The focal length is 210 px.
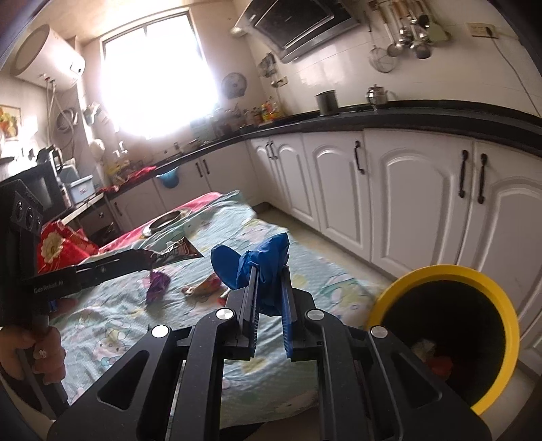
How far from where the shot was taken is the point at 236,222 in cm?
52.1

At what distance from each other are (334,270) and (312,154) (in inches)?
30.00

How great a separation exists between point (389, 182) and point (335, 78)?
1039 millimetres

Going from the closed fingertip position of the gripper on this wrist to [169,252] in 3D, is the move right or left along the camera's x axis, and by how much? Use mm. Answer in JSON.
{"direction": "left", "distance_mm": 99}

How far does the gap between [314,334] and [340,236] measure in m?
1.033

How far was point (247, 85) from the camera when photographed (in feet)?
6.425

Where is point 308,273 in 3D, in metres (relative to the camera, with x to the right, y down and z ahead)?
(0.058, 0.077, 0.306)

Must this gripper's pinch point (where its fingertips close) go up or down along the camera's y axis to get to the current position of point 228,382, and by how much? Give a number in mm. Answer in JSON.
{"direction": "down", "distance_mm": 139}

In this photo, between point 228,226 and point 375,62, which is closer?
point 228,226

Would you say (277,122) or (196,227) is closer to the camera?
(196,227)

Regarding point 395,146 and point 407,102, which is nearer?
point 395,146

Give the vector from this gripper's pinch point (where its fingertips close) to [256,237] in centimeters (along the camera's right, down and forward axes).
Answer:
(-2.8, -0.6, 30.3)

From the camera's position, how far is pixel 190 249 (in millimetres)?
207

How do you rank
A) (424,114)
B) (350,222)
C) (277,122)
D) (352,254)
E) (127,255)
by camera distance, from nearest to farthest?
(127,255)
(424,114)
(350,222)
(352,254)
(277,122)

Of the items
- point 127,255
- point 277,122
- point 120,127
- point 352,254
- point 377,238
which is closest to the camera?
point 127,255

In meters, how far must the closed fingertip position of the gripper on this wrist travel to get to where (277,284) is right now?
0.016

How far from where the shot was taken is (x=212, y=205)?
635 mm

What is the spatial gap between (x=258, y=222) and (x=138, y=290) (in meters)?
0.320

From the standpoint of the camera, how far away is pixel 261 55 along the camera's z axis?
5.675 feet

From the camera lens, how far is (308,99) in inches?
60.22

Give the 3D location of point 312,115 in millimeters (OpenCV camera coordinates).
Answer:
(284, -714, 1238)

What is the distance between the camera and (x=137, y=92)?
1543 millimetres

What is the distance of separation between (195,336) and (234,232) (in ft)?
1.373

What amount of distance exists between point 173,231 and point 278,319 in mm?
404

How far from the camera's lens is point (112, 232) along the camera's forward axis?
44.57 inches

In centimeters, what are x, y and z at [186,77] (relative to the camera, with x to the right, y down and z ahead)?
(-90.4, -158.4, 171.8)

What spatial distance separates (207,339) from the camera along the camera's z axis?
63 millimetres
